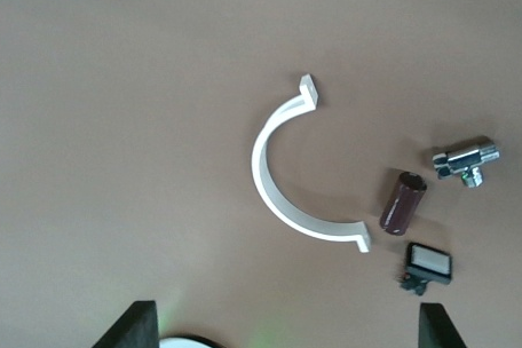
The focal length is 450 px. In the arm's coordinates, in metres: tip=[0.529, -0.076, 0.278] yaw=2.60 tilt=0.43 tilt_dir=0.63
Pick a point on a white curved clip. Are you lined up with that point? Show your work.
White curved clip: at (324, 229)
Where the gripper would land: (356, 84)
Error right in the image: about -0.030 m
Error up in the image: about -0.163 m
Image right, in the arm's axes = (cos(yaw), sin(yaw)) = (cos(2.60), sin(2.60)) = (-0.857, 0.516)
Image up, in the arm's axes = (-sin(yaw), cos(yaw)) = (-0.516, -0.857)
Move = error right * image right + error up * image up = -0.030 * (-0.857, 0.516) + (-0.163) * (-0.516, -0.857) = (0.110, 0.124) m
Goal = tip + move = (0.529, -0.076) + (0.110, 0.124) = (0.639, 0.048) m
Distance to move = sqrt(0.110^2 + 0.124^2) = 0.166 m
Lined up (within 0.02 m)? 0.166 >= 0.02, so no
